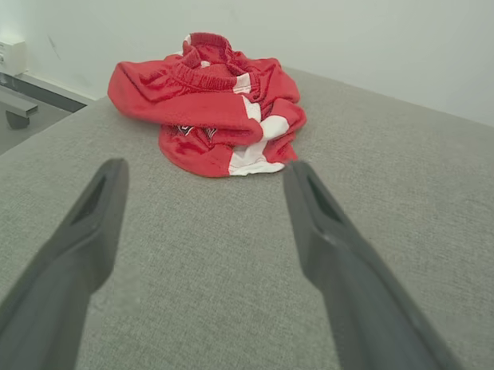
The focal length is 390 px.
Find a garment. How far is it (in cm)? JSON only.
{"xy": [211, 104], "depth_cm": 35.2}
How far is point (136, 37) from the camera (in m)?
0.845
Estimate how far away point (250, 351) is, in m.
0.206
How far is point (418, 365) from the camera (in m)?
0.054
